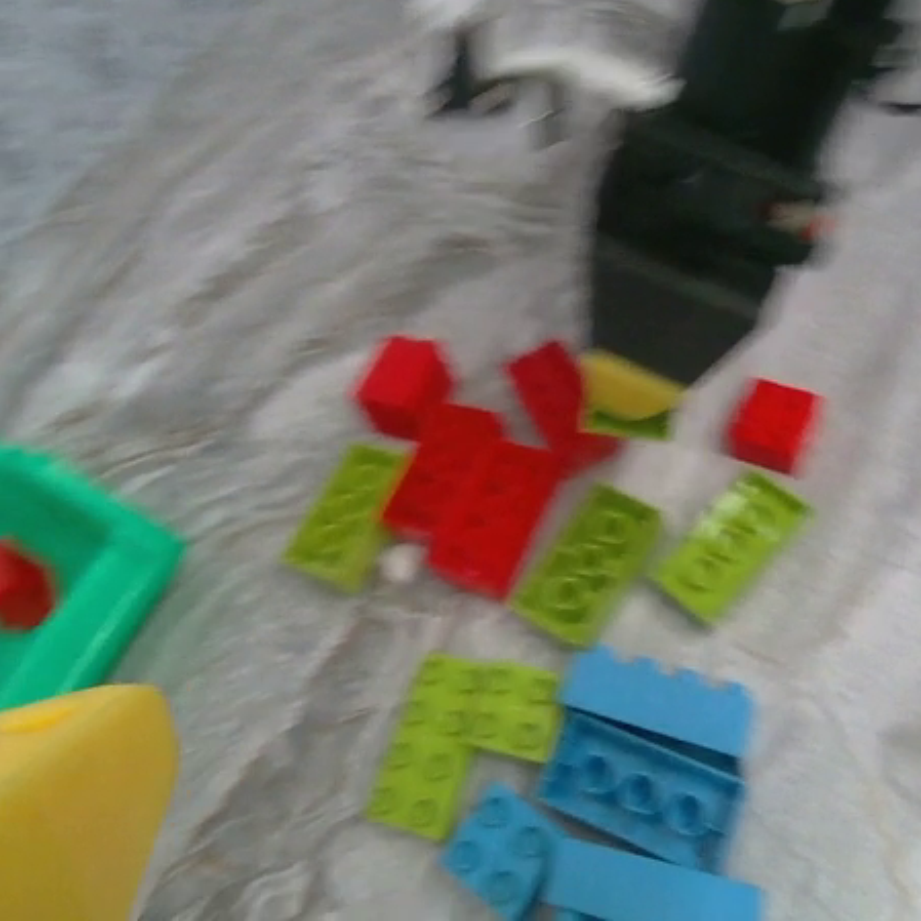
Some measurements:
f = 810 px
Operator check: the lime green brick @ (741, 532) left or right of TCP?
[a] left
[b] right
b
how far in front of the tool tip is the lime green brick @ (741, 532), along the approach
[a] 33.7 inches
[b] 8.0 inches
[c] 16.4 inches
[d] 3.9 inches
b
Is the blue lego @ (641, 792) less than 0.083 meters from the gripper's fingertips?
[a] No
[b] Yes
a
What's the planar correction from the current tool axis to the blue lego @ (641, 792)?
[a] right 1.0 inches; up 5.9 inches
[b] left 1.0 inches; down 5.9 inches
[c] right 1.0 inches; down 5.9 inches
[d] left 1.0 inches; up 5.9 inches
c
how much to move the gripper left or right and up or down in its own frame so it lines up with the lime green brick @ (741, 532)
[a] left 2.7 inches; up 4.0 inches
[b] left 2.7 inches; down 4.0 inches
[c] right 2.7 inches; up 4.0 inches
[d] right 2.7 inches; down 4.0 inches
d
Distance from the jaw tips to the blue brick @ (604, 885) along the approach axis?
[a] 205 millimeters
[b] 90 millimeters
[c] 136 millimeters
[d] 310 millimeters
b
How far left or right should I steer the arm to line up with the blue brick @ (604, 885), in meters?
Right 0.012 meters.
